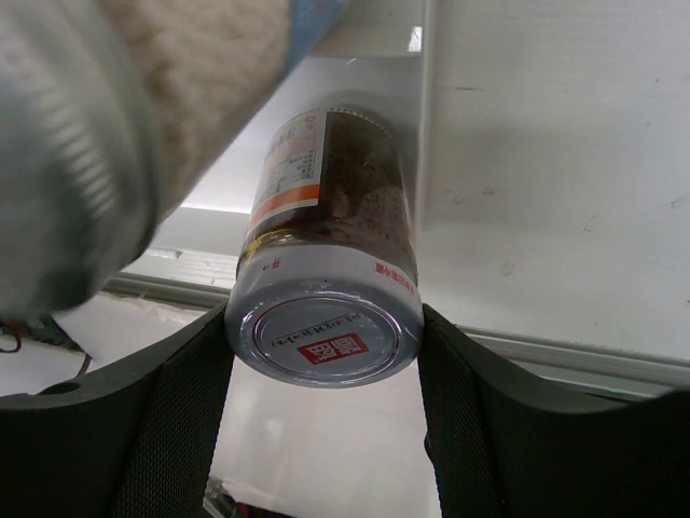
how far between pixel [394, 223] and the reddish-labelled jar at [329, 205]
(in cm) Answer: 2.3
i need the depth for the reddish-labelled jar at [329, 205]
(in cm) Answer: 13.0
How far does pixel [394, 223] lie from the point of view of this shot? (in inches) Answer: 5.5
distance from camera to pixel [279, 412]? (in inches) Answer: 17.5
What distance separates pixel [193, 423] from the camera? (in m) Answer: 0.104
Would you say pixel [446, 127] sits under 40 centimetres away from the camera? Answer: Yes
